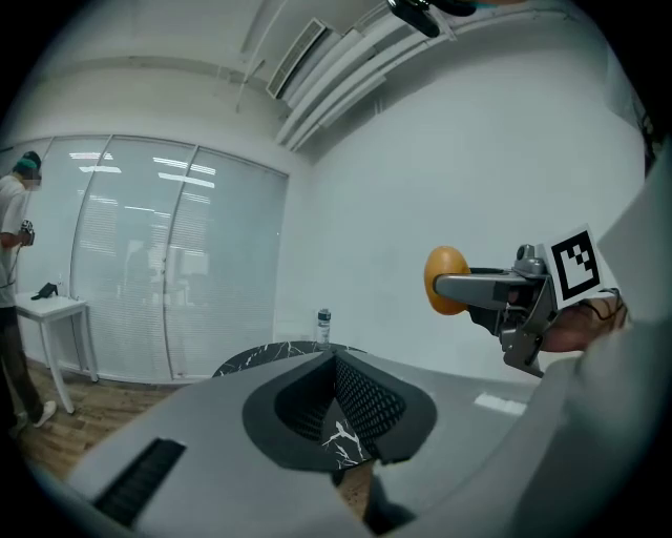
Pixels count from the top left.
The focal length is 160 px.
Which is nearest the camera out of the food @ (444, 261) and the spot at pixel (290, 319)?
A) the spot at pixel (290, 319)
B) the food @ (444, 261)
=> B
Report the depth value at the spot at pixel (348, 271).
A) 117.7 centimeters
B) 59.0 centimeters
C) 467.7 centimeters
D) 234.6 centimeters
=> A
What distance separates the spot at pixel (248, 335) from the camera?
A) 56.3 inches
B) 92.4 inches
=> A
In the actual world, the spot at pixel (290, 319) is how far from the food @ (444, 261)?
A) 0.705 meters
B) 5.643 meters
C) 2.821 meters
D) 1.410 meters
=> D
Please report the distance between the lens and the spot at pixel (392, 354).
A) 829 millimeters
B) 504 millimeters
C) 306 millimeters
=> A
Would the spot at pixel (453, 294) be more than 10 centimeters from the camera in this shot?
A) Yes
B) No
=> A
